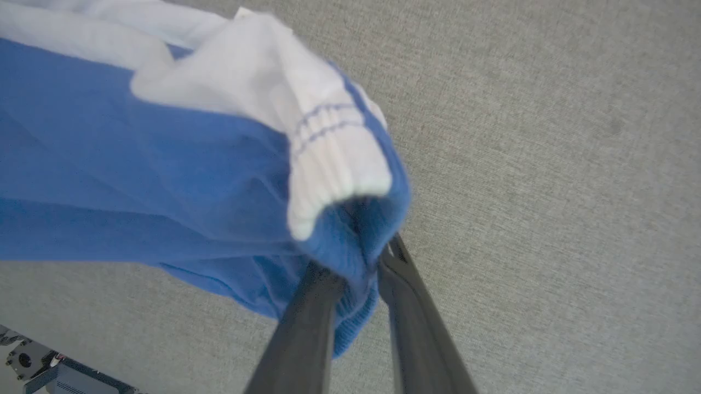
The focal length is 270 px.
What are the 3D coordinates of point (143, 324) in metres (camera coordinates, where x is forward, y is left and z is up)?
(0.149, 0.118, -0.073)

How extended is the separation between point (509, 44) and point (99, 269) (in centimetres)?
24.1

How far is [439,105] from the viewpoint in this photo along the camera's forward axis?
0.126 m

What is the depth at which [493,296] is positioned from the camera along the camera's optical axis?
13.5cm

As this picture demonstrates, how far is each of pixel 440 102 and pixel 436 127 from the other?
11 mm

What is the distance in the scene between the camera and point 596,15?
123 mm

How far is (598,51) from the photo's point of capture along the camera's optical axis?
0.124 m

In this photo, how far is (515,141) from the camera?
127 millimetres

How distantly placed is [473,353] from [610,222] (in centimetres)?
9.5

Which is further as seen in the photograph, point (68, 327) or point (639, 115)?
point (68, 327)

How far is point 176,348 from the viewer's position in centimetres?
15.1

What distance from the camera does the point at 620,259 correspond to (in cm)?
13.2

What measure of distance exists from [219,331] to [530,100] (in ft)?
0.650

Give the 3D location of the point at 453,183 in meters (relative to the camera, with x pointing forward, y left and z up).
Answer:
(0.129, -0.049, 0.006)

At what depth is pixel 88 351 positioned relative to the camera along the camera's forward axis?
0.159 m

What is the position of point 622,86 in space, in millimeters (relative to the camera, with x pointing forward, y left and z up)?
(125, -131, 53)

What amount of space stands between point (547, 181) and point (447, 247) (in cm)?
5.7

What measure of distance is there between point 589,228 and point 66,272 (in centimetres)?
28.2

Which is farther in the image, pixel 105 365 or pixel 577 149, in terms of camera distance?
pixel 105 365

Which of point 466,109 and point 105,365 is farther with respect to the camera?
point 105,365

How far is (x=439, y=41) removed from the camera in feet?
0.406
